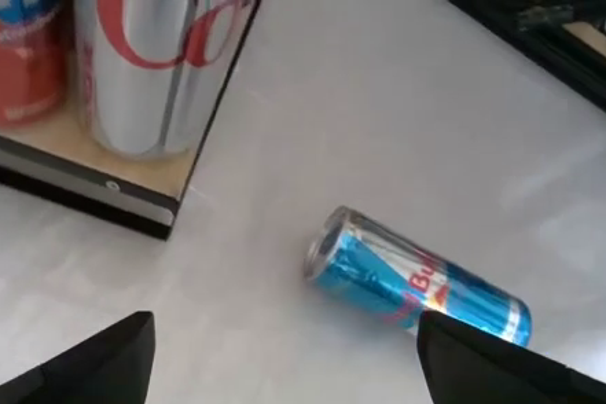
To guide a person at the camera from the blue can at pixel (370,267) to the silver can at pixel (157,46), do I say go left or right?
left
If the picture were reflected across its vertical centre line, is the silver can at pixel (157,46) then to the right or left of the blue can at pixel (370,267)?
right
